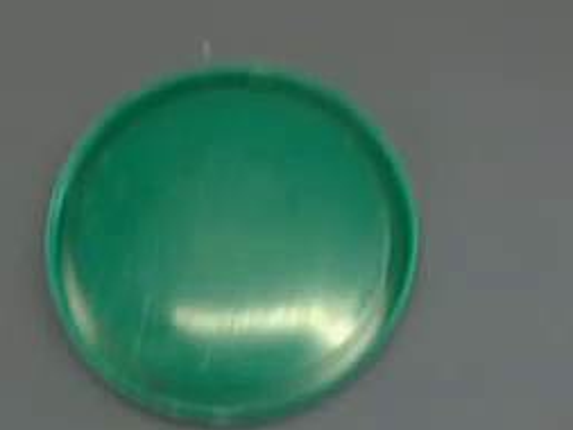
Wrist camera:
Would you say the round dark-green plastic lid near (232, 218) is wider than 7.9 in?
(A) No
(B) Yes

(A)

